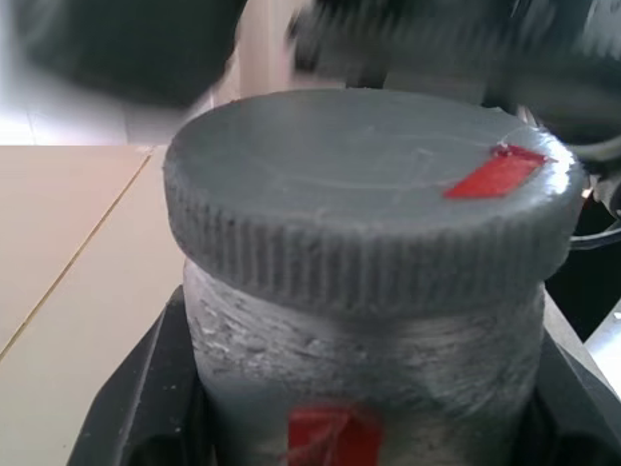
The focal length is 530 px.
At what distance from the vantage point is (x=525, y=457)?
0.066 meters

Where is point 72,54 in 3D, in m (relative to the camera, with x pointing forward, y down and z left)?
(0.072, -0.025, 0.033)

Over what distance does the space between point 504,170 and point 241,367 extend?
0.037m

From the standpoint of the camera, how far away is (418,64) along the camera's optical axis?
9.2cm

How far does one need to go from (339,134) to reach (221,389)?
0.035 meters

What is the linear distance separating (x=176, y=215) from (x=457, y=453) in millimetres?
43

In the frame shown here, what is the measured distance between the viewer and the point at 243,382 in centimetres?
5.9

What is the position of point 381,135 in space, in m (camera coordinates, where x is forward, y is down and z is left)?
(0.068, -0.012, -0.009)

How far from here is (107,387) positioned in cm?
6.4

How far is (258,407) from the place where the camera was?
0.195 ft

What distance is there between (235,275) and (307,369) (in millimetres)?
13

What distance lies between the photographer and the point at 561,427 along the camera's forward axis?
6.1cm

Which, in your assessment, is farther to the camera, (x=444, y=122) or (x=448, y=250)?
(x=444, y=122)

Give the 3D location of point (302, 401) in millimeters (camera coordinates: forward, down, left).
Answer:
(57, 19, 1)

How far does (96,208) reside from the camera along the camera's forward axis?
545 millimetres

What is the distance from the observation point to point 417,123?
71mm

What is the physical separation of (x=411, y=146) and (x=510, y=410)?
0.034m

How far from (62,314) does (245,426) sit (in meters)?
0.375

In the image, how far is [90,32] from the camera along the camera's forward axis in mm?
72
